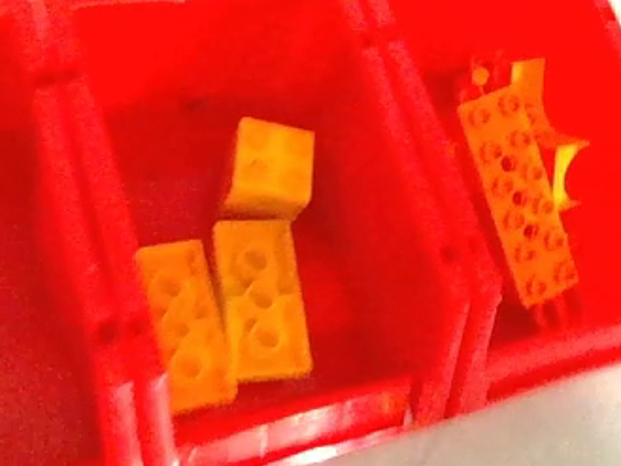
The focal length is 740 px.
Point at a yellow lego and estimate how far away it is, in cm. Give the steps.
Position in the image: (253, 251)
Endpoints: (249, 221), (274, 377)
Size in the image = sqrt((274 - 249)^2 + (377 - 221)^2) = 158 px
Physical size: about 6.4 cm
Depth = focal length * physical size / size in the image = 740 * 6.4 / 158 = 30.0 cm
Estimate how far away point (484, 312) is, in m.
0.263
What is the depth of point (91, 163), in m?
0.237
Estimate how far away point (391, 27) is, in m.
0.284
